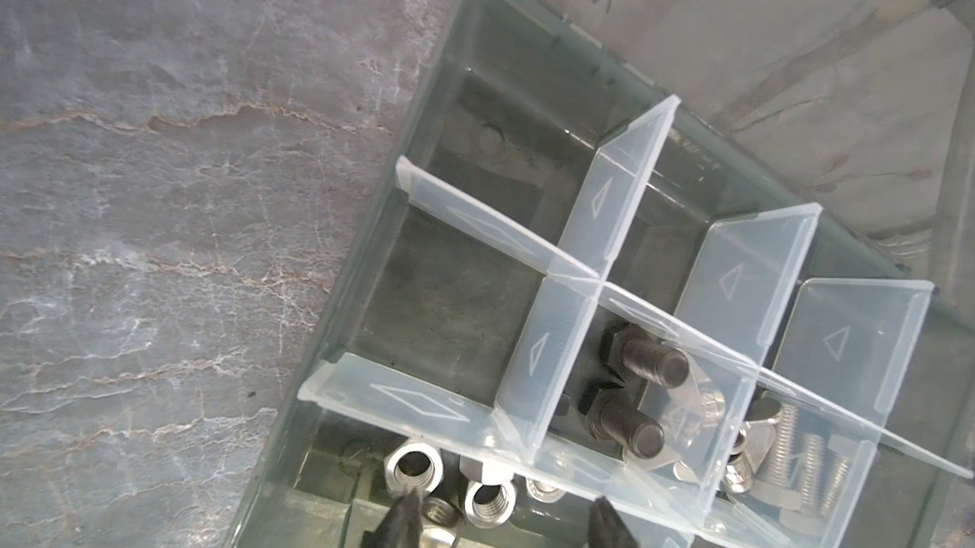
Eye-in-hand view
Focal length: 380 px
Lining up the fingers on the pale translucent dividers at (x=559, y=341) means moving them twenty-one millimetres right and seventeen millimetres up.
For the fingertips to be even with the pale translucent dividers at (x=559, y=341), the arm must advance forty-nine millimetres.
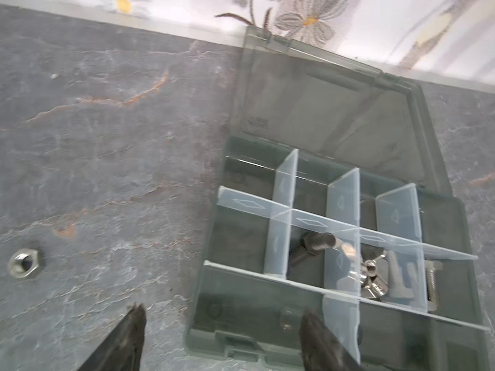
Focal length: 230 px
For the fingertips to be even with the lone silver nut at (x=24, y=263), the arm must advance one hundred seven millimetres.
